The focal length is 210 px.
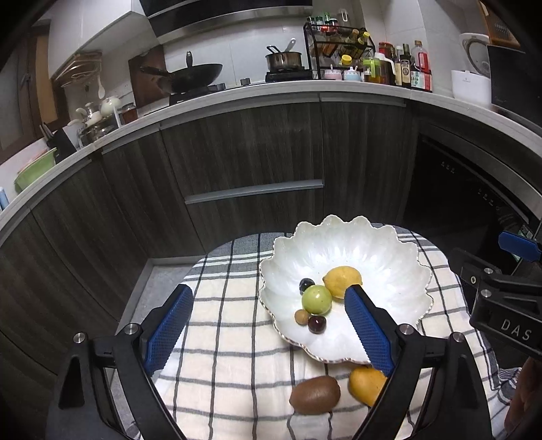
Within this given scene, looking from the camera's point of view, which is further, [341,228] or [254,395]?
[341,228]

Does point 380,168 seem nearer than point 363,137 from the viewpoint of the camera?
No

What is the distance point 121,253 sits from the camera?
86.0 centimetres

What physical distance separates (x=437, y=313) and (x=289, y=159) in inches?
26.77

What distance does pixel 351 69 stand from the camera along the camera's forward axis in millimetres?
717

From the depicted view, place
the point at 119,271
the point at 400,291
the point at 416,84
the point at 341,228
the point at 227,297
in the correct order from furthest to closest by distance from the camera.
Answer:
the point at 119,271 → the point at 416,84 → the point at 341,228 → the point at 227,297 → the point at 400,291

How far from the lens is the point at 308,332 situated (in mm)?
289

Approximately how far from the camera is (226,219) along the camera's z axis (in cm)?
91.2

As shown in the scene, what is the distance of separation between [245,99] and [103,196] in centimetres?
76.5

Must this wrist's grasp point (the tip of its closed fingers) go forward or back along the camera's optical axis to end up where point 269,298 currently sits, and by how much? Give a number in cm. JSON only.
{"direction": "forward", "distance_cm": 17.3}

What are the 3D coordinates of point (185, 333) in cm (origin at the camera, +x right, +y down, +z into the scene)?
(-14.8, 18.3, 31.5)

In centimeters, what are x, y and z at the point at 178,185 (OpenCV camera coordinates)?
(-38.3, -19.1, 80.6)

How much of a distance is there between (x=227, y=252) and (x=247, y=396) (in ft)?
1.030

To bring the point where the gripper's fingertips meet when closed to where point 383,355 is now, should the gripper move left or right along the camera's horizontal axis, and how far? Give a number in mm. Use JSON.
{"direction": "right", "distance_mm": 44}

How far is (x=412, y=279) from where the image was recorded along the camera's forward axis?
11.40 inches

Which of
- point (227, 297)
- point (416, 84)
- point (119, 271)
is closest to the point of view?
point (227, 297)

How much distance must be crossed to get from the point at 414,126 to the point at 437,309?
0.705 m

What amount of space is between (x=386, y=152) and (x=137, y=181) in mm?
1070

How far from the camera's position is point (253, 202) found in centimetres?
86.1

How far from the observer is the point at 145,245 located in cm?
102.3

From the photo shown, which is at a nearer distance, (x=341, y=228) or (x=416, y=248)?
(x=416, y=248)

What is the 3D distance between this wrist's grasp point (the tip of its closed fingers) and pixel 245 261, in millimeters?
319

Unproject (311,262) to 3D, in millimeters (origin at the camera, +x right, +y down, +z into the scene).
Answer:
(83, 62, 396)

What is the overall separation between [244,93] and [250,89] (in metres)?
0.026

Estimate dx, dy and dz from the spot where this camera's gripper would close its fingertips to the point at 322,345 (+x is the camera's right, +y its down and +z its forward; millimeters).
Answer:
(79, 133, 134)

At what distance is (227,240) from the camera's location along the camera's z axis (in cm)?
99.2

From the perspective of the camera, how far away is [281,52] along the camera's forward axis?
2.137 ft
